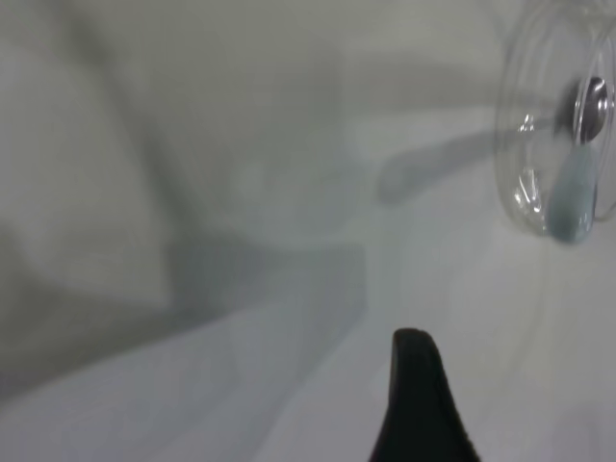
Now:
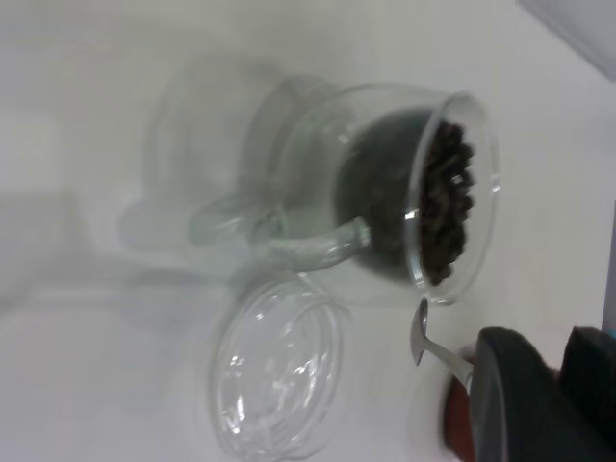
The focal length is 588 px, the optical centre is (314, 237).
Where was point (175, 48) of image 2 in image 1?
out of view
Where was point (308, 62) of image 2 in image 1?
out of view
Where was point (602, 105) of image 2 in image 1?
out of view
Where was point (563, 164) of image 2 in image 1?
out of view
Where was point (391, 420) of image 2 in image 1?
out of view
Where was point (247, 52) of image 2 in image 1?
out of view
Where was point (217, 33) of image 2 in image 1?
out of view
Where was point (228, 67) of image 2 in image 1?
out of view
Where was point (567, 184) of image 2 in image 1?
out of view
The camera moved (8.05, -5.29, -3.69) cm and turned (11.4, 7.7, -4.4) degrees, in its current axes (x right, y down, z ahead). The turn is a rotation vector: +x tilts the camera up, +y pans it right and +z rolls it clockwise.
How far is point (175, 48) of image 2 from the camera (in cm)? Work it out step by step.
Same point in image 1: out of view, so can't triangulate
Depth ≈ 22.3 cm
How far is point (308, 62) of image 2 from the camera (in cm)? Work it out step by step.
Same point in image 1: out of view, so can't triangulate
Depth ≈ 28.4 cm
